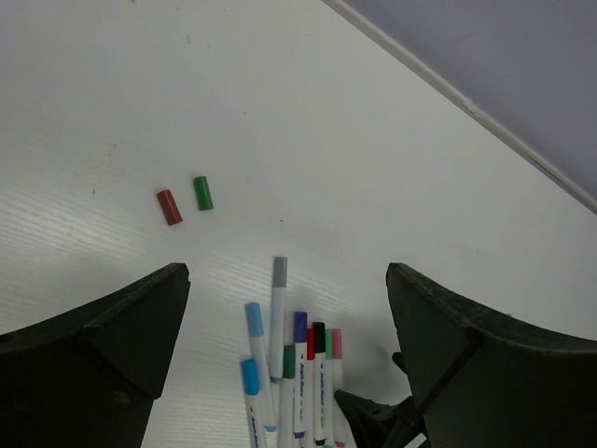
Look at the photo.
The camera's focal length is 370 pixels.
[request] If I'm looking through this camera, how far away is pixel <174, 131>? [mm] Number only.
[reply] 326
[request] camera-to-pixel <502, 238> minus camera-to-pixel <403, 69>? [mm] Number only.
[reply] 82
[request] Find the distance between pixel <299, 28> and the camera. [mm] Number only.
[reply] 402
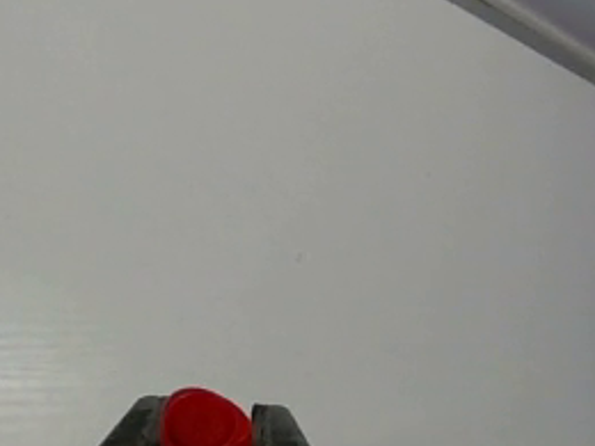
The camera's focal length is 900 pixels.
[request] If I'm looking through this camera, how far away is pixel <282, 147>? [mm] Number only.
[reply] 474
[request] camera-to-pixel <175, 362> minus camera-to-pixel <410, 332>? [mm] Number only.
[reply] -142
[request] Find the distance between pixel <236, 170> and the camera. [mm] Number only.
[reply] 445
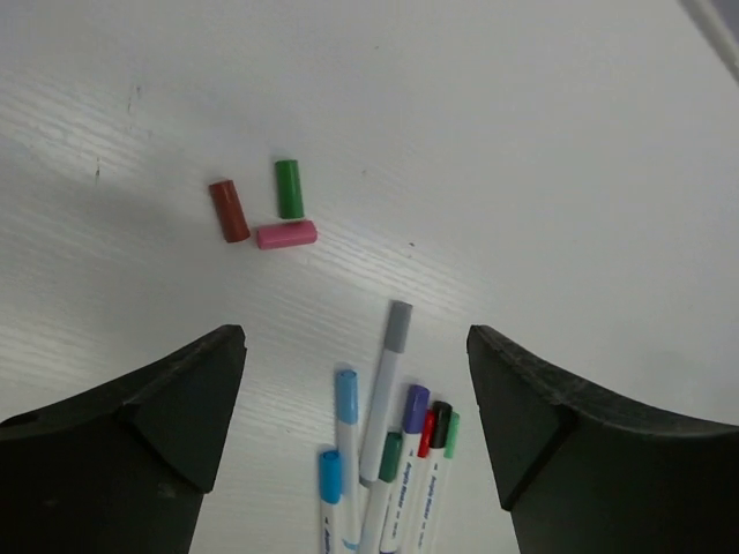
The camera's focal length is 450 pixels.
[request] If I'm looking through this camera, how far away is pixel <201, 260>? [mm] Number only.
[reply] 227
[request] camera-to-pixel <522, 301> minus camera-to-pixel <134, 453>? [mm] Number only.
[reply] 248
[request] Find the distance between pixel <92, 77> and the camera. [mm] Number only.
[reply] 194
